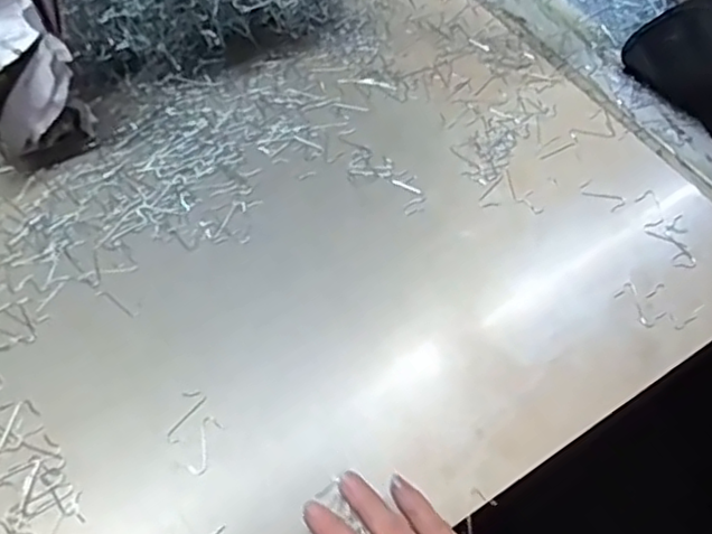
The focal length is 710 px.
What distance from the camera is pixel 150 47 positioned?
0.622 metres

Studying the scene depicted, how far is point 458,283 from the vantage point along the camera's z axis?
0.489 metres

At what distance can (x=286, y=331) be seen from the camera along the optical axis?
0.489 metres

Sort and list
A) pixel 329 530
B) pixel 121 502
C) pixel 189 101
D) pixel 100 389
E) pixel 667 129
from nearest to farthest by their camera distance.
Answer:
pixel 329 530, pixel 121 502, pixel 100 389, pixel 667 129, pixel 189 101

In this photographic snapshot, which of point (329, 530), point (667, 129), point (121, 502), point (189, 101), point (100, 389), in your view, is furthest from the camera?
point (189, 101)

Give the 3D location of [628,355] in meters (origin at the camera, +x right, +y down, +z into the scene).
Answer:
(0.179, 0.058, 0.440)

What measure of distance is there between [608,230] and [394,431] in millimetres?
214

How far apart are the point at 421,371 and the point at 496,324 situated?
0.198 feet

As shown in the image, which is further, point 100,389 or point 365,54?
point 365,54

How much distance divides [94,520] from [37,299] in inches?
6.78

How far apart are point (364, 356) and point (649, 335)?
190 mm

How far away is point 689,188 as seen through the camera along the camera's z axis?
0.504 meters

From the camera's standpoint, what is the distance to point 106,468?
1.467 ft

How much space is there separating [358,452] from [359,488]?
0.026 meters

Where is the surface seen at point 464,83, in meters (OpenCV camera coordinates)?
(0.094, -0.156, 0.599)

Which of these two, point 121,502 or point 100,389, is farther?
point 100,389

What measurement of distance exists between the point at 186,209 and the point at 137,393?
0.149 m

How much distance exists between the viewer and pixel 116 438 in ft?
1.499

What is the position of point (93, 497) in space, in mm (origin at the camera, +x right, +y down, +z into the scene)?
(-153, 137, 439)

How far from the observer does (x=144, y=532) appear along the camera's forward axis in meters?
0.422

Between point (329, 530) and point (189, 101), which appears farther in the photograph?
point (189, 101)

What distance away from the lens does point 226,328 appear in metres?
0.495

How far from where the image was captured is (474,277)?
19.26 inches
